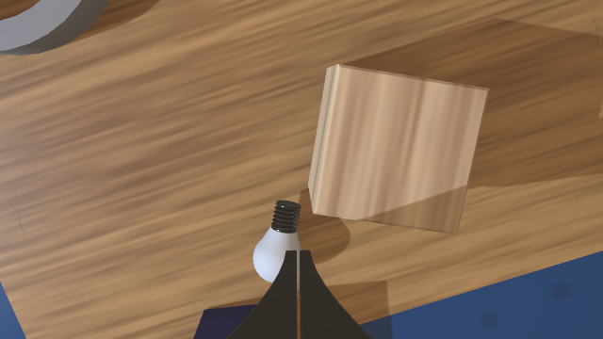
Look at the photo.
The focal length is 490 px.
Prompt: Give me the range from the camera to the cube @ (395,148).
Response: Approximately 17.2 cm.

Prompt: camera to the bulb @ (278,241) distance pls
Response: The depth is 21.3 cm.

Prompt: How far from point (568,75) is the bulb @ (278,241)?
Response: Roughly 15.1 cm in a straight line.

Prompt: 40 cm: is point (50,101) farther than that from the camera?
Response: nope

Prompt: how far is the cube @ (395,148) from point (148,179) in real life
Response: About 11.8 cm apart.

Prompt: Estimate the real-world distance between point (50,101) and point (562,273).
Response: Estimated: 25.6 cm.

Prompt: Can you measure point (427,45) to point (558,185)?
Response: I get 9.2 cm.

